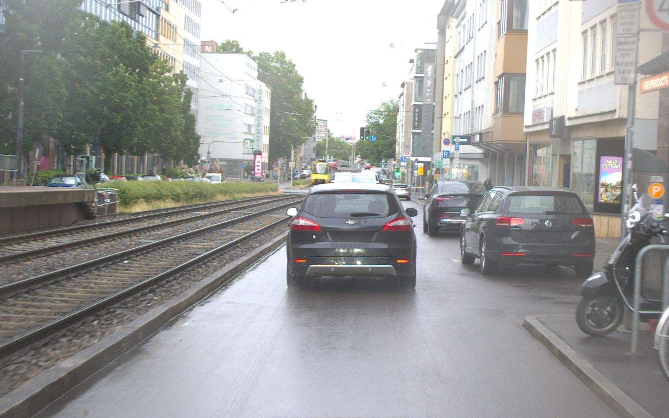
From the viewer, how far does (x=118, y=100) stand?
6805 centimetres

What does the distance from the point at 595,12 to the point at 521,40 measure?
1116cm

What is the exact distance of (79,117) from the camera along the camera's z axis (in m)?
66.1

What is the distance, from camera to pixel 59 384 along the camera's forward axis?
26.5 ft

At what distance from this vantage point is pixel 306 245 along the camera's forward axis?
51.2 feet

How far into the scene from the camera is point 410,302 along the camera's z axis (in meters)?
15.0

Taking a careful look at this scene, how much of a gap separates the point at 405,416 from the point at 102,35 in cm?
6408

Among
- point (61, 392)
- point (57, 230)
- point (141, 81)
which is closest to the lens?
point (61, 392)

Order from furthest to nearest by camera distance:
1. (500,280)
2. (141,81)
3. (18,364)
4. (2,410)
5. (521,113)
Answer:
1. (141,81)
2. (521,113)
3. (500,280)
4. (18,364)
5. (2,410)

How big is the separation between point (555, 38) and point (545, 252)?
24482 millimetres

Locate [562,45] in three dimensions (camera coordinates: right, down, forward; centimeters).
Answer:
(775, -533, 4026)

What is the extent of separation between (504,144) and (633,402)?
45666 mm

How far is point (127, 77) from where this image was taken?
223 feet

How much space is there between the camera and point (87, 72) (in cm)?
6631

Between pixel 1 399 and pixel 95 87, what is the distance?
59783mm

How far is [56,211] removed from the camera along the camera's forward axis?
3327 cm

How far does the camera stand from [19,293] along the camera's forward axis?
15.3 metres

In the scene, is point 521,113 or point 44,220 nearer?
point 44,220

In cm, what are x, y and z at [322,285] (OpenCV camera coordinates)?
(-12, 105, 1556)

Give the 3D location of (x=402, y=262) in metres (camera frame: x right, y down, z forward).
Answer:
(0.91, 0.74, 15.48)

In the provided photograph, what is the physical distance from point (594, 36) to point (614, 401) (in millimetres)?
27643

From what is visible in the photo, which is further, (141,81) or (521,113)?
(141,81)

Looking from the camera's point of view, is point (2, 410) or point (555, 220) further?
point (555, 220)
